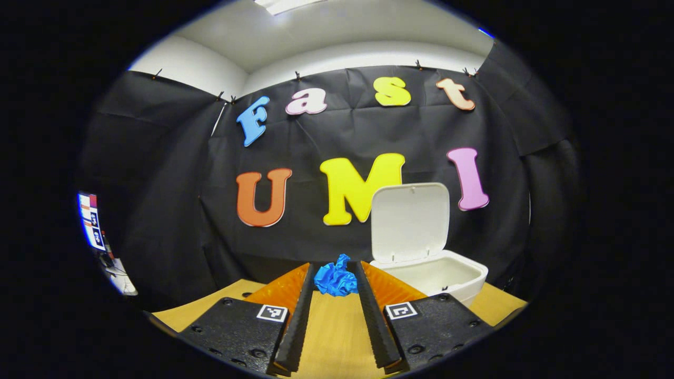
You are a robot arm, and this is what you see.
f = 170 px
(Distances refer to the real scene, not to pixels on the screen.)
Prompt: How far from point column 380, row 101 is point column 207, row 209? Reply in plain English.
Response: The vector from point column 207, row 209 to point column 380, row 101 has a length of 1.061m.

Prompt: Along the viewing direction, how far away is point column 435, row 138? Reply in plain English.
Response: The camera is separated from point column 435, row 138 by 0.628m.

Prompt: Determine whether point column 380, row 101 is positioned at a distance of less than 1.5m from the camera. Reply YES or NO.
Response: YES

